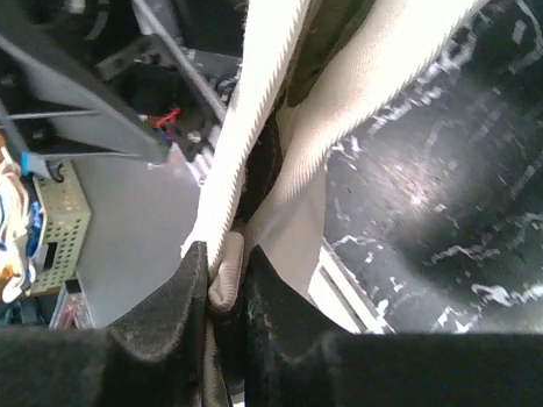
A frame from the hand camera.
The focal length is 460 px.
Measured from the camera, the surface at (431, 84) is 12.3 inches away.
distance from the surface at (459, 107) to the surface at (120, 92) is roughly 14.1 inches
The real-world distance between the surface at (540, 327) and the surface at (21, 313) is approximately 155.5 inches.
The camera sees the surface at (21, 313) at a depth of 137.4 inches.
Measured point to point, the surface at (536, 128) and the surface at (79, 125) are 9.7 inches apart.
